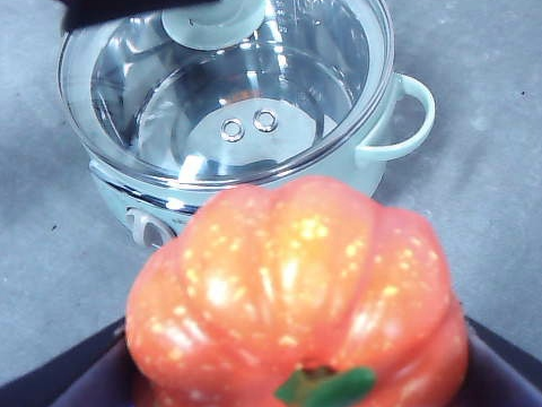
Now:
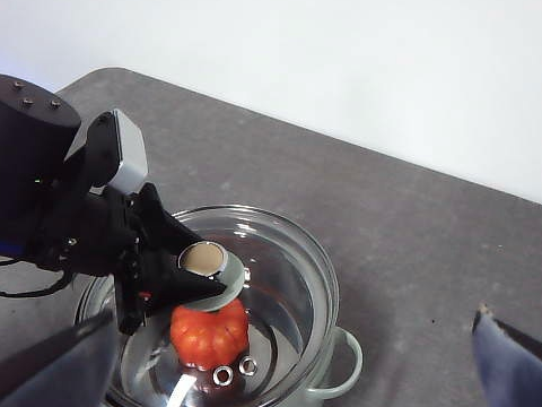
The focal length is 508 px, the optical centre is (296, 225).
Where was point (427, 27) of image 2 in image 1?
out of view
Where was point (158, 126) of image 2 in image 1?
out of view
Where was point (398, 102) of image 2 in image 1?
out of view
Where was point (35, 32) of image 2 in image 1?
out of view
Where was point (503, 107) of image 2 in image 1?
out of view
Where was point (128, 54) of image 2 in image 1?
out of view
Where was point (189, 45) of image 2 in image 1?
out of view
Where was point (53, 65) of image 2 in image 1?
out of view
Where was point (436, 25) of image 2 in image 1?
out of view
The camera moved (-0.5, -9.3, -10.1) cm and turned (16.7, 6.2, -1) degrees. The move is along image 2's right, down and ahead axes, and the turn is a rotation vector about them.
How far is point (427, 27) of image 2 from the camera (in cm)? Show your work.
Same point in image 1: out of view, so can't triangulate
Depth ≈ 71.2 cm
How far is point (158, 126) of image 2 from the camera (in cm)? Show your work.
Same point in image 1: out of view, so can't triangulate
Depth ≈ 90.8 cm
